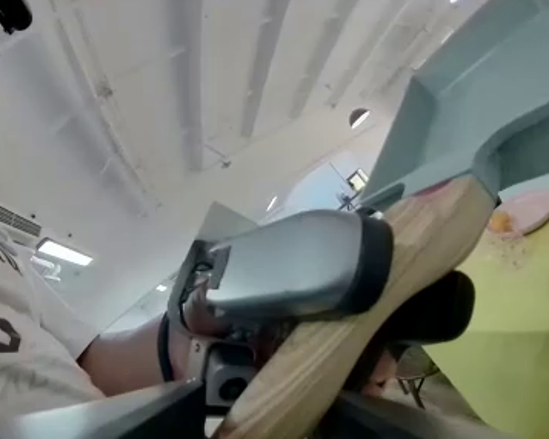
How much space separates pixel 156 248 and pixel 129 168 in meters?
1.95

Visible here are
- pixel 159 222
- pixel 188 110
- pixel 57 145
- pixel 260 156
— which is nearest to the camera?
pixel 57 145

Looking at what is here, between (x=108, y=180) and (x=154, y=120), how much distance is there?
1113 mm

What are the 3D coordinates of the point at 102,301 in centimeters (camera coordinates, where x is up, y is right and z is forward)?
(-145.9, -339.8, 369.2)

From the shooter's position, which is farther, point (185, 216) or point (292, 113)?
point (292, 113)

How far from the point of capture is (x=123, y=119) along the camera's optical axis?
2.51m

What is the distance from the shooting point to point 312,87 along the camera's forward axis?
511.3 cm

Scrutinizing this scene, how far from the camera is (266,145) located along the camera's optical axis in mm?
5577

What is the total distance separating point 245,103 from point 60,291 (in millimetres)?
4880

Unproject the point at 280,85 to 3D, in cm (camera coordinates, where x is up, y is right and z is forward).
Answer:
(277.5, 14.5, 469.7)

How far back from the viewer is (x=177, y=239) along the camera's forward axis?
4.63 metres

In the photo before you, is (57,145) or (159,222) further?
(159,222)

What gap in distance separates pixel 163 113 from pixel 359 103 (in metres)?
5.60

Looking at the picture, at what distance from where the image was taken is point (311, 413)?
6.4 centimetres

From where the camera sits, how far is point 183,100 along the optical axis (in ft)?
10.80

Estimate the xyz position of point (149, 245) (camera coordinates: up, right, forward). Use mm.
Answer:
(-456, -2537, 4370)

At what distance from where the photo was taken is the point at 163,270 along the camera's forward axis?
4.44 m

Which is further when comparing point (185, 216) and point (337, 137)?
point (337, 137)

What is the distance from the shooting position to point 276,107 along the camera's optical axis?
5.22 meters

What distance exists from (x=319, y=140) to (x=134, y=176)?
14.794 ft

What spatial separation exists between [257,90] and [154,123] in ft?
6.86

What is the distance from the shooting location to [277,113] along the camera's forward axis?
547.8cm

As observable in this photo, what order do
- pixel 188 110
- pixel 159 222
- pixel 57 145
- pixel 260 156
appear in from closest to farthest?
pixel 57 145 → pixel 188 110 → pixel 159 222 → pixel 260 156
